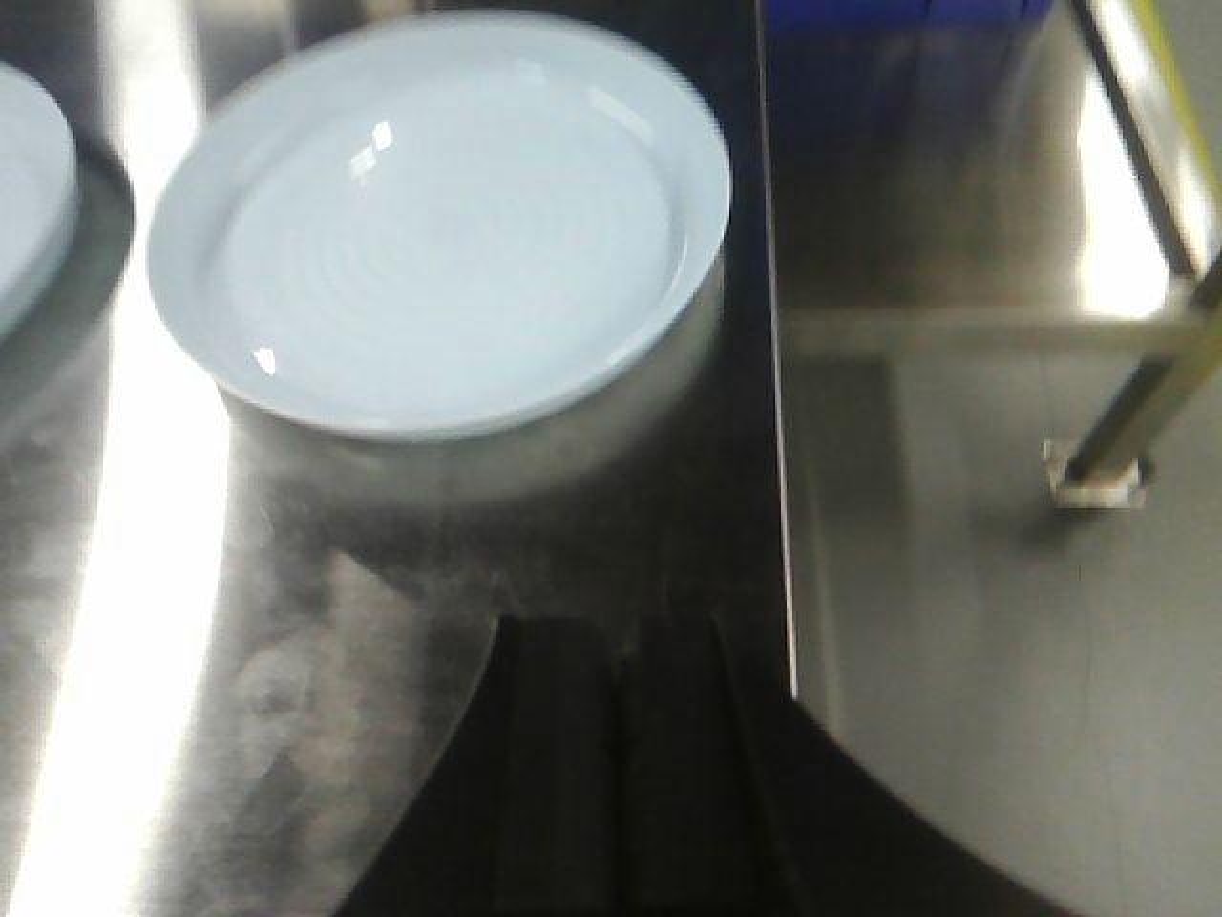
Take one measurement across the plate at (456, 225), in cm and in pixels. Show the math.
Physical size ≈ 18.3 cm
Opposite edges: (153, 225), (724, 225)
Size in the image = 724 - 153 = 571 px
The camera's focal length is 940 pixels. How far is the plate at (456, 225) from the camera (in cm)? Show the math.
Depth = focal length × physical size / size in the image = 940 × 18.3 / 571 = 30.1 cm
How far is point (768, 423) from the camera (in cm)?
27.6
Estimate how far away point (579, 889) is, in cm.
7.3
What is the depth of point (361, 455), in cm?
27.9
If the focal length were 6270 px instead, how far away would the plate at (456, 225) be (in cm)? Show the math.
Depth = focal length × physical size / size in the image = 6270 × 18.3 / 571 = 200.9 cm
